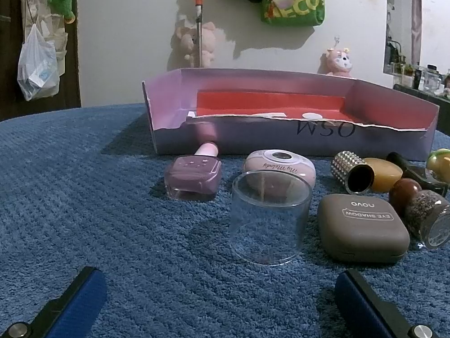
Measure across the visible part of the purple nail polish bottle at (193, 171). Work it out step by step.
Real size ≈ 3.6 cm
Edge pixels: (165, 171), (221, 171)
Size in pixels = 221 - 165 = 56 px
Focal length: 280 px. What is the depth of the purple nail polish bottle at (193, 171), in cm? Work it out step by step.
Distance from the camera = focal length × real size / size in pixels = 280 × 3.6 / 56 = 18.0 cm
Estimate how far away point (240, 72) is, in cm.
41.7
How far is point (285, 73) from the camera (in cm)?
41.7
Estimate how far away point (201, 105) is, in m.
0.425
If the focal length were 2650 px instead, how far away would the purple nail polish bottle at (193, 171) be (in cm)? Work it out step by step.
Distance from the camera = focal length × real size / size in pixels = 2650 × 3.6 / 56 = 170.4 cm
